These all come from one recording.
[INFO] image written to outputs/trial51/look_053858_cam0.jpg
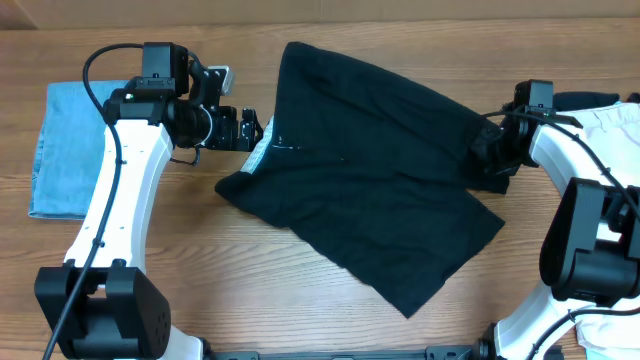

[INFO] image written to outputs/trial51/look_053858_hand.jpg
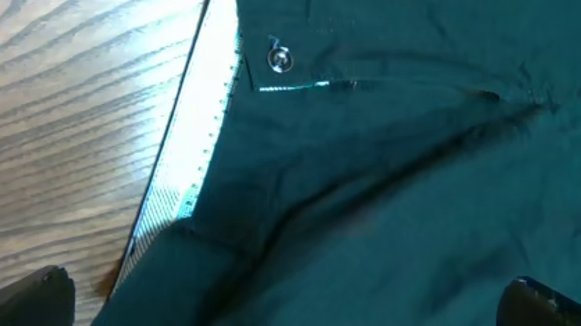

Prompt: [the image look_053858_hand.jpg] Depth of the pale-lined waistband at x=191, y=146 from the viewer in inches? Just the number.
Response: 10.1

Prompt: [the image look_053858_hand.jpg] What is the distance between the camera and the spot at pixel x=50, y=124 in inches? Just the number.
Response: 9.2

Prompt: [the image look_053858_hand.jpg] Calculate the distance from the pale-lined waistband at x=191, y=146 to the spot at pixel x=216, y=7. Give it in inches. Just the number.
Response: 3.2

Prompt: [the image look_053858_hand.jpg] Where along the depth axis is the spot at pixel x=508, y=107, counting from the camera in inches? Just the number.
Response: 12.5

